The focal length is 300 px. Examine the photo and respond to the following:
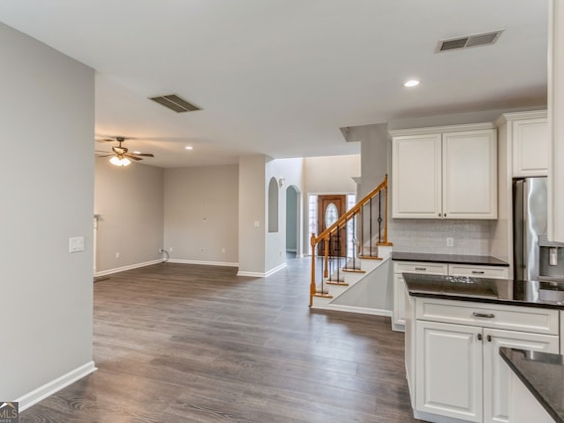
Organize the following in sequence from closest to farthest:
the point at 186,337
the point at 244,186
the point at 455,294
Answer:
the point at 455,294 < the point at 186,337 < the point at 244,186

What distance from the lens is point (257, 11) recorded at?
6.41ft

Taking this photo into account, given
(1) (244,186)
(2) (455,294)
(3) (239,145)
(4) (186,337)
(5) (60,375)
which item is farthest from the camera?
(1) (244,186)

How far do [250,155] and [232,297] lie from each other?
325 cm

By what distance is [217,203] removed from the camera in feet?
26.9

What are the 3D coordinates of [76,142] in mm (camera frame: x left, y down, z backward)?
(1745, -586, -2486)

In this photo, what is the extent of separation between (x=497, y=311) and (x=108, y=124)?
197 inches

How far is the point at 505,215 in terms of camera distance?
3.35 m

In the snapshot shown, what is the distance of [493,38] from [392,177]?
187 cm

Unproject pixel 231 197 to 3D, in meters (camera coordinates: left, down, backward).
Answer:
(1.38, -0.39, -8.09)

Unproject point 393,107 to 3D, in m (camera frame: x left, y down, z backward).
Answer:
(-1.37, -1.28, -3.72)

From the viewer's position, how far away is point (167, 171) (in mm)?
8633

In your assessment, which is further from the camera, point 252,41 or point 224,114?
point 224,114

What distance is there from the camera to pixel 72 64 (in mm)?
2460

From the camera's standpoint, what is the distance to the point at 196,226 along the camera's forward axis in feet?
27.5

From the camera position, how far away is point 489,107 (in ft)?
12.2

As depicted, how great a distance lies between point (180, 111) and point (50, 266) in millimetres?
2378

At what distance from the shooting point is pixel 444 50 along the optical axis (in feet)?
8.06

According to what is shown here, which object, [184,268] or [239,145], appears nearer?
[239,145]

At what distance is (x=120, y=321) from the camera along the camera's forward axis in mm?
3892

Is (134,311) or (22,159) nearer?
(22,159)

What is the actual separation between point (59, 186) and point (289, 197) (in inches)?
341

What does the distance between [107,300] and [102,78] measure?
3.54 meters
